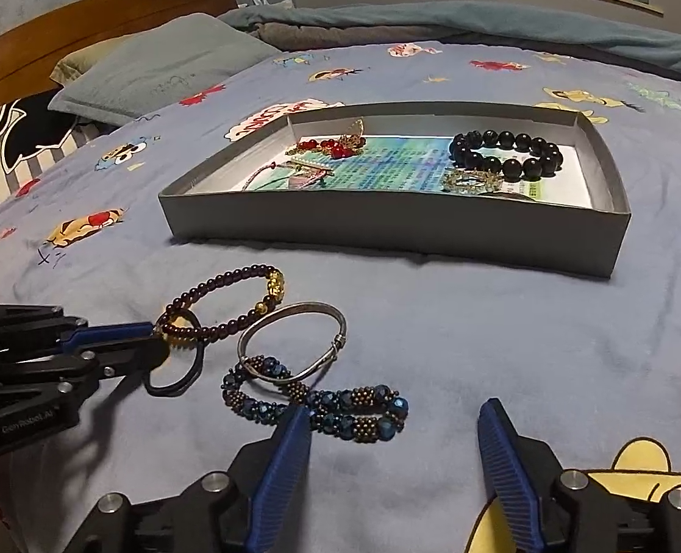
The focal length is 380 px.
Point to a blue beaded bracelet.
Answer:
(328, 403)

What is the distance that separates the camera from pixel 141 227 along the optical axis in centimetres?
30.6

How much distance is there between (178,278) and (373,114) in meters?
0.236

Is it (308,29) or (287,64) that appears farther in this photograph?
(308,29)

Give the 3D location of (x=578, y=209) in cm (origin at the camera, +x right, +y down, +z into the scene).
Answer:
(9.8, -3.1, 13.4)

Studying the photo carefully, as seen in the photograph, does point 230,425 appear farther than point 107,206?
No

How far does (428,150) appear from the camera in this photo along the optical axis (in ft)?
0.983

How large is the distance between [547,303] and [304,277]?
0.117 meters

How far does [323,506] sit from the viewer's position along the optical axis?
10.4cm

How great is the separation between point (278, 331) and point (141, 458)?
0.086 m

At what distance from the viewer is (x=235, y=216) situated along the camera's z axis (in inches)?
8.91

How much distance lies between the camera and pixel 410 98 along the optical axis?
0.464 meters

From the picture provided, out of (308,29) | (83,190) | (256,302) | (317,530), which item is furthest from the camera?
(308,29)

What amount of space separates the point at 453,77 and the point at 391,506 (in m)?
0.639

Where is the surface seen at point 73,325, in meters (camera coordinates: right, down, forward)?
(-0.154, 0.022, 0.173)

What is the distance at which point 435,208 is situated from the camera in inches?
6.54

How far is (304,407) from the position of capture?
4.61 inches

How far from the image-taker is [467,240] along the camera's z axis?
0.555 feet
